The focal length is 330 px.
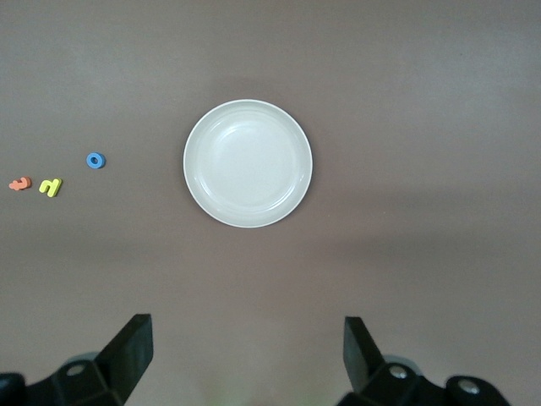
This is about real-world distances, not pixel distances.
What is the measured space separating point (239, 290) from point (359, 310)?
218 millimetres

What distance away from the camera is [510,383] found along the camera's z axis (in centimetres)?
61.4

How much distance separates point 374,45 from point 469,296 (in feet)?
1.504

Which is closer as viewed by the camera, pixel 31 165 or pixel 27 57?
pixel 27 57

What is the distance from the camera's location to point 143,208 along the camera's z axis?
54.4cm

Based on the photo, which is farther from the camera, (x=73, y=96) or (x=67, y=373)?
(x=73, y=96)

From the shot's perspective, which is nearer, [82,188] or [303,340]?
[82,188]

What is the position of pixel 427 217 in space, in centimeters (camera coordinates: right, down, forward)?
(25.9, 2.3, 54.6)

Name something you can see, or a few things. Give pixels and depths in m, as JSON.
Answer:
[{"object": "beige plate", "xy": [248, 163], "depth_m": 0.523}]

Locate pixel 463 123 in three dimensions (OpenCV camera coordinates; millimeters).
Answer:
(301, -128, 511)

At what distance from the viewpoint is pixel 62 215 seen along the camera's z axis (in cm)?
54.6

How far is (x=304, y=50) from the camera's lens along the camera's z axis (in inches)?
19.14

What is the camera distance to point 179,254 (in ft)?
1.845

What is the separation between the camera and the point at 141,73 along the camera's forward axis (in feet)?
1.618

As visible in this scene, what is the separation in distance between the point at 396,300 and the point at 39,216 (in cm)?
63.2

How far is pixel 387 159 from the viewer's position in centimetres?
52.4

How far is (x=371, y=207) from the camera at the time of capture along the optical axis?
54.3 cm

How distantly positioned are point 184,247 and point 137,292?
0.406 ft
